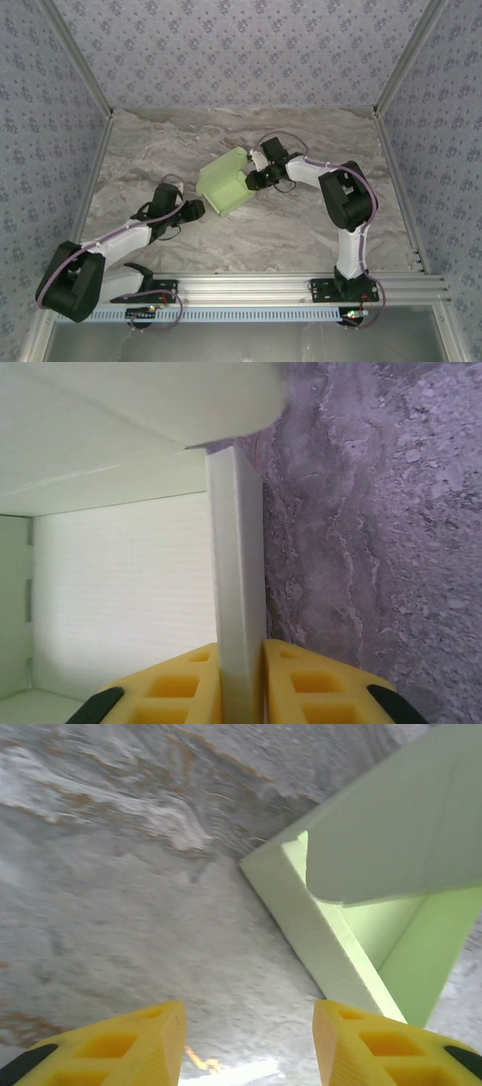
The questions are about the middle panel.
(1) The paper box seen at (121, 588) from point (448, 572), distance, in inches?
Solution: Around 5.1 in.
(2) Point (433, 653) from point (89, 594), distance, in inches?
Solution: Around 5.7 in.
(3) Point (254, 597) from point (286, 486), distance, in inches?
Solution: Around 1.7 in.
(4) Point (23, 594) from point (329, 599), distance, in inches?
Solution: Around 6.4 in.
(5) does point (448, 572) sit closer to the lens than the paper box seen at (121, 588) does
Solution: Yes.
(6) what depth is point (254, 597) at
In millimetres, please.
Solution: Around 86 mm.
